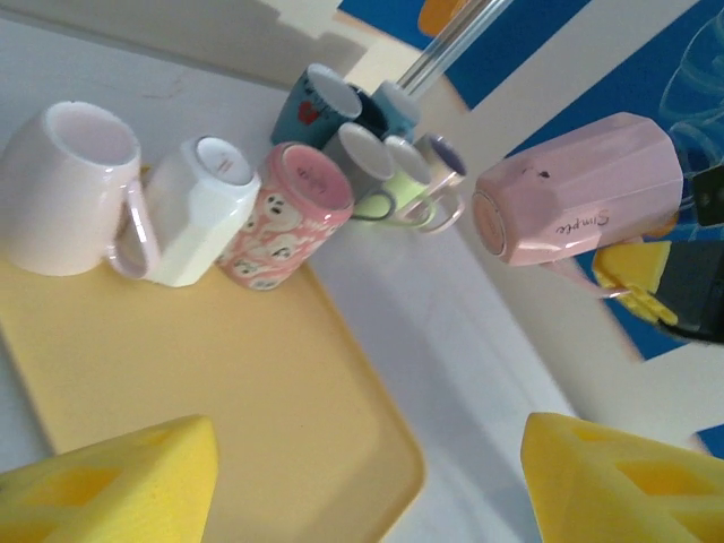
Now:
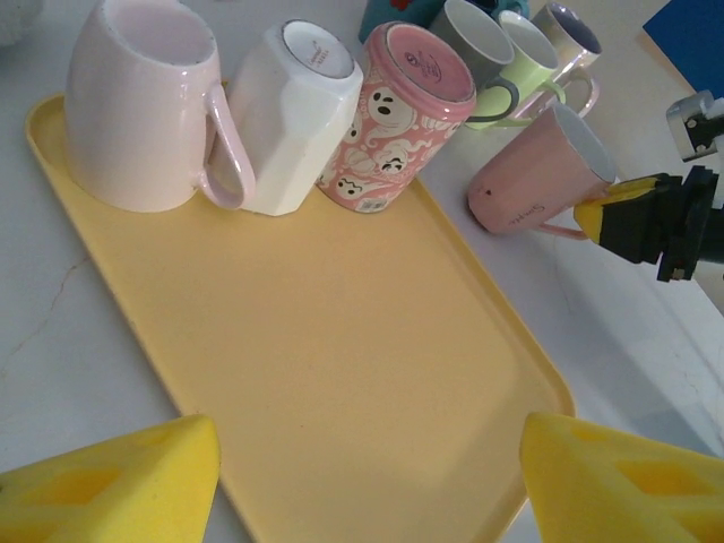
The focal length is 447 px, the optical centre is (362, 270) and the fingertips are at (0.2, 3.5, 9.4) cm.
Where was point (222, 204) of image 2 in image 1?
[126, 273]
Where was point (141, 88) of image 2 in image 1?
[68, 178]
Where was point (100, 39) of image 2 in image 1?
[38, 136]
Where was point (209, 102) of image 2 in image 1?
[126, 193]
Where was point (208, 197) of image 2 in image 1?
[114, 267]
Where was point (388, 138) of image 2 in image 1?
[279, 232]
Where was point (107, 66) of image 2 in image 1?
[40, 156]
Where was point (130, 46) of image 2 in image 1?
[64, 146]
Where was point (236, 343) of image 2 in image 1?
[122, 397]
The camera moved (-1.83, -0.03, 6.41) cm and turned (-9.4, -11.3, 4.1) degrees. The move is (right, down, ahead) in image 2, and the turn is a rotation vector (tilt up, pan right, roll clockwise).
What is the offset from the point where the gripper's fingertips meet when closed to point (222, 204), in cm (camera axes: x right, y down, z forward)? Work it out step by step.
Match in image 1: (126, 273)
Lens distortion: small, but the parallax is too slight for a reliable depth
Depth by eye ≈ 28.5 cm
Right of the camera = (x − centre x) × depth ÷ focal length = (222 − 362) × 28.5 ÷ 447 = -8.9 cm
Down from the camera = (y − centre y) × depth ÷ focal length = (204 − 270) × 28.5 ÷ 447 = -4.2 cm
From the fingertips = (right, down, depth) − fingertips = (-8.9, -4.2, 28.5) − (0.2, 3.5, 9.4) = (-9.1, -7.7, 19.1) cm
Between the fingers? no
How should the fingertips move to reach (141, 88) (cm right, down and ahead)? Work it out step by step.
Match in image 1: (68, 178)
Lens distortion: small
With the camera's turn undone = (68, 178) rotated by (9.4, 11.3, -4.1) degrees = (164, 129)
Shift in y = 129 − 88 = 41 px
Pixels from centre = 129 − 270 = -141 px
Depth = (focal length × move down − pixels from centre × move ahead) ÷ shift = (447 × (-0.03) − (-141) × 6.41) ÷ 41 = (-13.41 − (-903.81)) ÷ 41 = 890.4 ÷ 41 = 21.7 cm
Right of the camera ≈ -10.9 cm
Down from the camera ≈ -9.0 cm
From the fingertips = (right, down, depth) − fingertips = (-10.9, -9.0, 21.7) − (0.2, 3.5, 9.4) = (-11.1, -12.5, 12.3) cm
Between the fingers? no
